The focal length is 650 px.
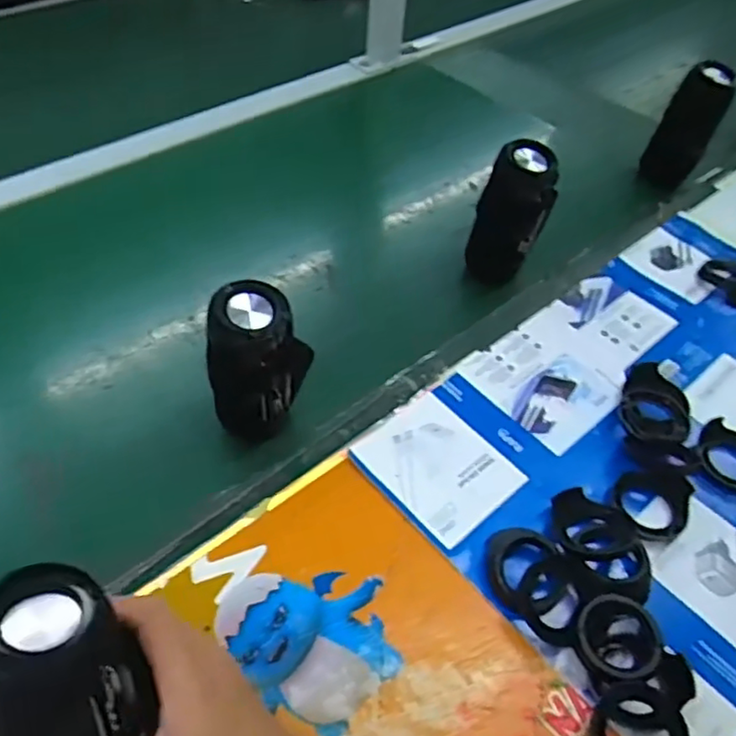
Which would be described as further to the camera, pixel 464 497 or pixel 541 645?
pixel 464 497

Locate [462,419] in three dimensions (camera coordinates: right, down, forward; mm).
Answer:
(86, 47, 594)

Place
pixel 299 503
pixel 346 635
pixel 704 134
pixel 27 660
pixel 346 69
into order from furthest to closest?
pixel 346 69 → pixel 704 134 → pixel 299 503 → pixel 346 635 → pixel 27 660

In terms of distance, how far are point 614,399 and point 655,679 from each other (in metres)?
0.250

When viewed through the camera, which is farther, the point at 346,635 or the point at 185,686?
the point at 346,635

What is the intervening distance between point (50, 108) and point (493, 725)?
1409mm

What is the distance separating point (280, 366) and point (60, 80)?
1.136 metres

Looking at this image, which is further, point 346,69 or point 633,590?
point 346,69

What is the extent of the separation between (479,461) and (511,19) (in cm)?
98.1

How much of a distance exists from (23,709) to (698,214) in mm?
949

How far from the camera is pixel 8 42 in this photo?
1222 millimetres

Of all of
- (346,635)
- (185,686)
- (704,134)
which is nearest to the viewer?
(185,686)

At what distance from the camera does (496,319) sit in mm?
681

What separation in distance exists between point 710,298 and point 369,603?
0.513 m

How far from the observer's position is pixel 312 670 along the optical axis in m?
0.446

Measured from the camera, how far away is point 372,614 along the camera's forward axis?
18.65 inches

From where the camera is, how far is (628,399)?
60.7 centimetres

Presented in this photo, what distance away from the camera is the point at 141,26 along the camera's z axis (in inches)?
53.38

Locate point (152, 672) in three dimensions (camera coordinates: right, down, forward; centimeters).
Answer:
(-12.0, 16.9, 35.8)

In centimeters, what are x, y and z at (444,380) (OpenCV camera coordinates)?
(7.2, 1.2, 62.0)

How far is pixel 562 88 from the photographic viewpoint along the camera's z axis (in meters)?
1.188

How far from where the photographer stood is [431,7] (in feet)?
6.168

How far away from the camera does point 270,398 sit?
53.7cm
